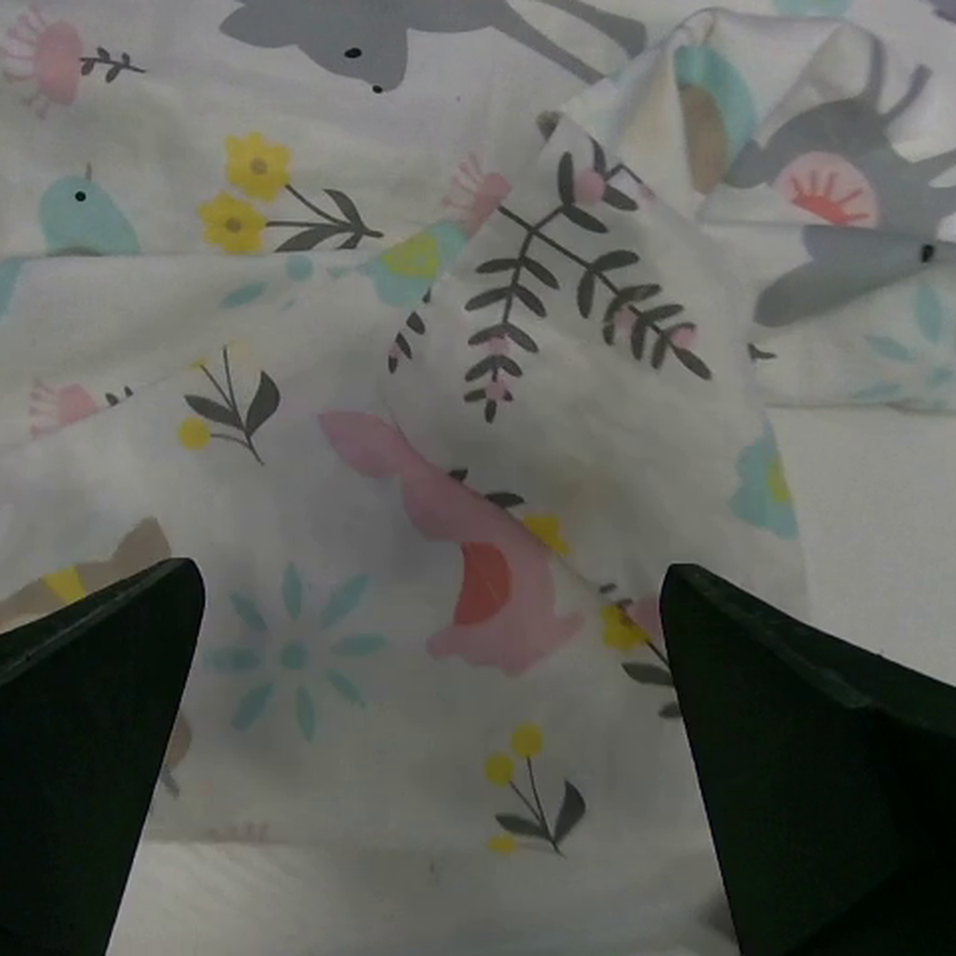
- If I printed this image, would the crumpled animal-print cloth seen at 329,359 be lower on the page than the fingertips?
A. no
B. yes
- A. no
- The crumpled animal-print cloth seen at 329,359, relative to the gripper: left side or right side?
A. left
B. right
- A. left
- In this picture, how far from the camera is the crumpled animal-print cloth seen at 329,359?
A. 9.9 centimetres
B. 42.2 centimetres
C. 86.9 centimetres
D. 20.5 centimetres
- D. 20.5 centimetres
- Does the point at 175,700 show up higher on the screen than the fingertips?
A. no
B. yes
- A. no
